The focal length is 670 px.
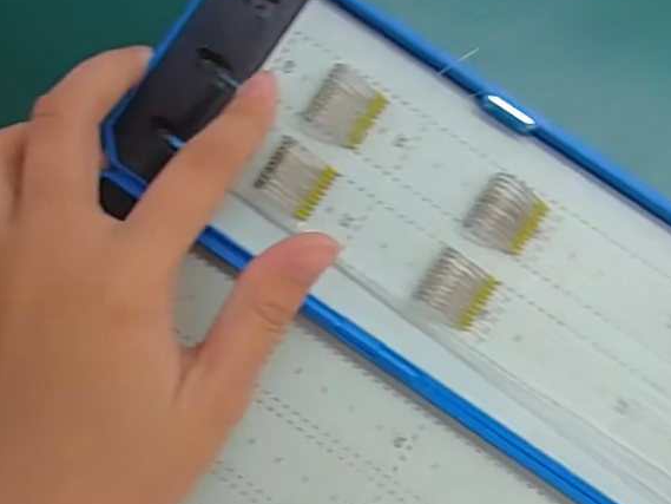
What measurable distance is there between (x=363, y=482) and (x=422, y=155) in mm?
103

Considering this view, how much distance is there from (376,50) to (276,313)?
0.10 metres

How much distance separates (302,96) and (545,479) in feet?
0.46

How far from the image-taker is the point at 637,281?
0.22 m

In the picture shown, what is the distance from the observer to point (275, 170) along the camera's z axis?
0.677 ft

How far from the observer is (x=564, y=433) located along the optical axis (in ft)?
0.69

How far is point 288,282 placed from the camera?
0.570 feet

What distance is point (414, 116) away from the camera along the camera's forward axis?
0.709 feet

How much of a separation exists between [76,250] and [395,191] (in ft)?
0.32

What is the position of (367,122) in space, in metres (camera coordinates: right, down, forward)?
(0.010, -0.041, 0.214)

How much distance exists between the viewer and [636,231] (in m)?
0.22

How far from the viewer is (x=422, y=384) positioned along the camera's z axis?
0.663ft

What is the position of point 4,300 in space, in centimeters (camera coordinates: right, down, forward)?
(-8.3, 1.2, 16.5)

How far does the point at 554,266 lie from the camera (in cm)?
21.5

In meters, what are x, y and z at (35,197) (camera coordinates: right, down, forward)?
(-0.078, -0.014, 0.171)

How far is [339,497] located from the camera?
0.20 metres

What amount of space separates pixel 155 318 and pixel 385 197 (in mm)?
83

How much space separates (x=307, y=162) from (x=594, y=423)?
0.12 meters
